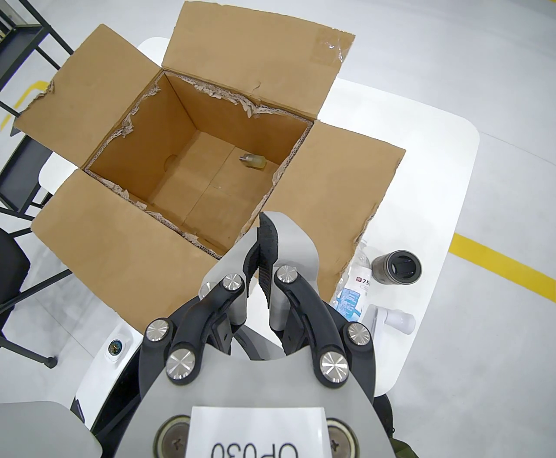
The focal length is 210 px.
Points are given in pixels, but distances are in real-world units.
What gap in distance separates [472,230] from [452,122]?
0.769 m

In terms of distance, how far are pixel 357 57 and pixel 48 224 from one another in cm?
171.7

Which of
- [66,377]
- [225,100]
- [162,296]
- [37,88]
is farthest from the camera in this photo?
[37,88]

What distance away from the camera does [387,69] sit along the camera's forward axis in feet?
3.877

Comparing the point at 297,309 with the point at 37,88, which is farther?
the point at 37,88

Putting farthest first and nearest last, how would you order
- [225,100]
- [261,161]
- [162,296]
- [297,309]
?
[261,161]
[225,100]
[162,296]
[297,309]

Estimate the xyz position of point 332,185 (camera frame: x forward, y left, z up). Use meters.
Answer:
(0.252, -0.087, 0.050)

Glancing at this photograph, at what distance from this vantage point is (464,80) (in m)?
1.075

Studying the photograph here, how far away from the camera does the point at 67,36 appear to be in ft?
6.261

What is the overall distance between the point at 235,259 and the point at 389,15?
2.147m

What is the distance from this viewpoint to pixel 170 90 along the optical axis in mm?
396

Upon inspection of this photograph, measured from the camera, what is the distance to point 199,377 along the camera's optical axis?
0.059 metres

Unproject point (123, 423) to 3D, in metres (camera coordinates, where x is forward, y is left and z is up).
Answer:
(0.562, 0.382, -0.554)

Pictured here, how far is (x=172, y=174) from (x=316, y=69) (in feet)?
1.227

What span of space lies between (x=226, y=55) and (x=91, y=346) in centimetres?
150.0

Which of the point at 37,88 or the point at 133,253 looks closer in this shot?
the point at 133,253

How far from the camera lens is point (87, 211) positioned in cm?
30.1

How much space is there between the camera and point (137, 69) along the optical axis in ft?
1.161

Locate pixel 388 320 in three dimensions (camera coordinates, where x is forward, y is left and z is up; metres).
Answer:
(0.344, -0.218, -0.160)

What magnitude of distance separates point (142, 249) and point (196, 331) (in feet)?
0.787

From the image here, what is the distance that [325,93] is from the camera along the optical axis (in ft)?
0.902

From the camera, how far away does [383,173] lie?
239 millimetres
